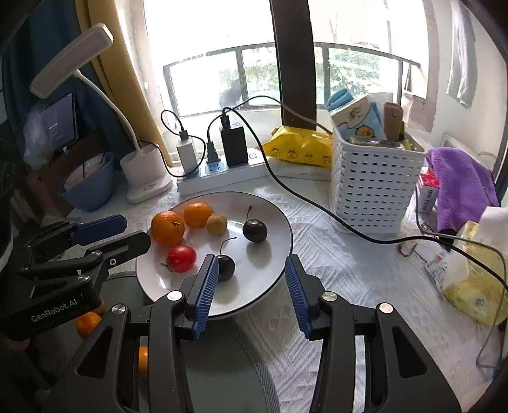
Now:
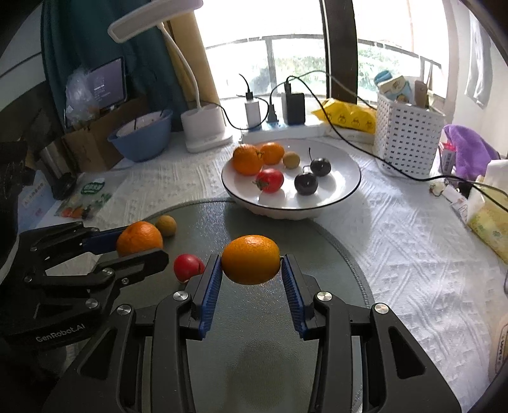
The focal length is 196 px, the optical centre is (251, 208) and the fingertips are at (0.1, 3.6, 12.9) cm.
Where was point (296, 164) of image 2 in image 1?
[222, 230]
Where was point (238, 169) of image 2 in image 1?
[157, 240]
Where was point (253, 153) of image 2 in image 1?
[169, 224]
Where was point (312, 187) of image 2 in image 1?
[225, 274]
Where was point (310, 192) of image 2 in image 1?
[225, 279]
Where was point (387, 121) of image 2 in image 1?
[341, 166]
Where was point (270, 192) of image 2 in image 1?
[183, 274]
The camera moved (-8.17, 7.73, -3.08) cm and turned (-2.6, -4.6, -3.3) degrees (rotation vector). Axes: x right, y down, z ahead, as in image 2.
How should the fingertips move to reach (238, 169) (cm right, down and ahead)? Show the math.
Match in image 1: (157, 240)
Lens distortion: too large to triangulate
Depth ≈ 26.3 cm
Right of the camera = (x - centre x) × depth / focal length = (238 - 251) × 26.3 / 196 = -1.7 cm
Down from the camera = (y - centre y) × depth / focal length = (169 - 208) × 26.3 / 196 = -5.2 cm
Offset = (right, down, depth) - fingertips = (-1.7, -5.2, 26.3) - (0.1, 3.6, 12.9) = (-1.8, -8.8, 13.4) cm
Between the fingers? no
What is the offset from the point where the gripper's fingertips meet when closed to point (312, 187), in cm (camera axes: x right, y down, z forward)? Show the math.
Match in image 1: (225, 274)
Lens distortion: small
Corrected for the turn = (225, 274) rotated by (2.6, 4.6, 3.3) degrees = (238, 263)
Parallax in y = 263 - 187 = 76 px
Pixels from centre = 263 - 208 = 55 px
Depth = (focal length × move down - pixels from centre × move ahead) / parallax = (196 × 7.73 - 55 × (-3.08)) / 76 = (1515.08 - (-169.4)) / 76 = 1684.48 / 76 = 22.2 cm
Right of the camera ≈ 7.2 cm
Down from the camera ≈ -2.4 cm
Offset = (right, down, depth) - fingertips = (7.2, -2.4, 22.2) - (0.1, 3.6, 12.9) = (7.1, -6.0, 9.3) cm
Between the fingers? no
